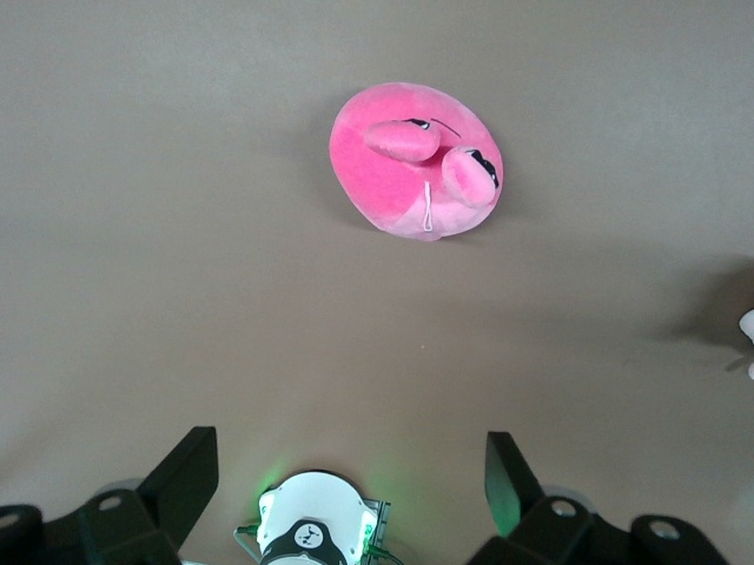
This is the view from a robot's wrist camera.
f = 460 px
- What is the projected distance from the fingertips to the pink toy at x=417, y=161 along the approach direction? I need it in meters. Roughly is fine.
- About 0.26 m
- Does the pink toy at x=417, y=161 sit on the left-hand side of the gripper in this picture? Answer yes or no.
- No
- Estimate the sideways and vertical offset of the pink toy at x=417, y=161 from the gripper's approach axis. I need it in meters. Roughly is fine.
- 0.04 m right, 0.15 m up
